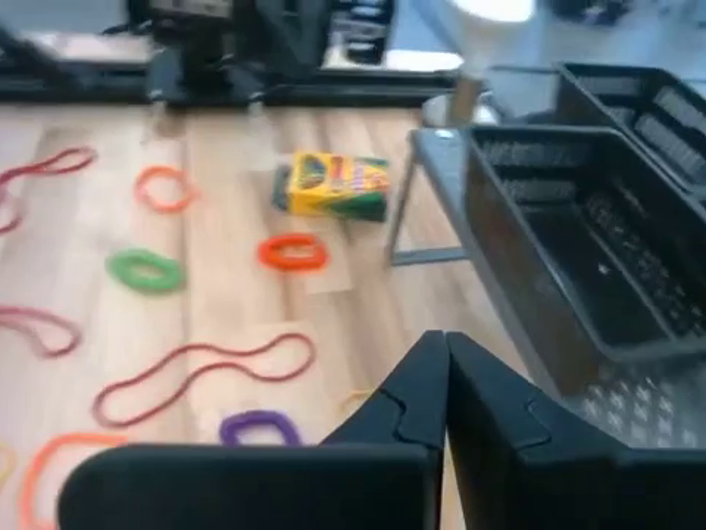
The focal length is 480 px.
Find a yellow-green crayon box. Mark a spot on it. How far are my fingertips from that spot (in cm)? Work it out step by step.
Where the fingertips would meet: pixel (452, 349), depth ≈ 10.9 cm
Yellow-green crayon box: pixel (340, 183), depth ≈ 47.3 cm
Forward = object depth - fingertip depth = 47.3 - 10.9 = 36.4 cm
Right of the fingertips ≈ -7.6 cm
Down from the fingertips ≈ -10.2 cm
Total distance = sqrt(forward^2 + right^2 + down^2) = sqrt(36.4^2 + (-7.6)^2 + (-10.2)^2) = 38.6 cm
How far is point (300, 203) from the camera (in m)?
0.461
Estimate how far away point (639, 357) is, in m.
0.170
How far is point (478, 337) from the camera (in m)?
0.405
